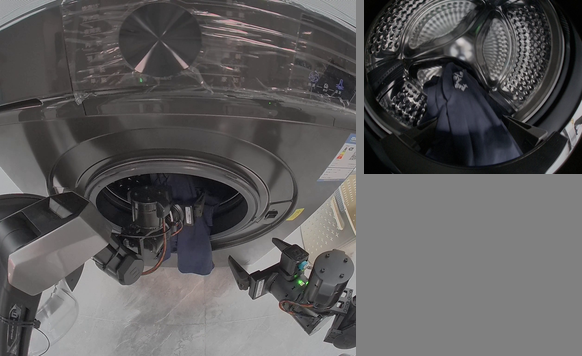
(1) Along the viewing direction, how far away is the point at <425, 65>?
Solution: 17.5 centimeters
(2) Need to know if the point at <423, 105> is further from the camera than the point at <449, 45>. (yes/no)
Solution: Yes
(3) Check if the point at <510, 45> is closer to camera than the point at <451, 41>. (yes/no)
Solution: No
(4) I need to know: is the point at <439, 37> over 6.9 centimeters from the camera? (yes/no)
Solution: Yes
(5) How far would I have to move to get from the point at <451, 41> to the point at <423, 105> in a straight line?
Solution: 25.3 centimeters
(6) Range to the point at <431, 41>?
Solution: 13.1 centimeters
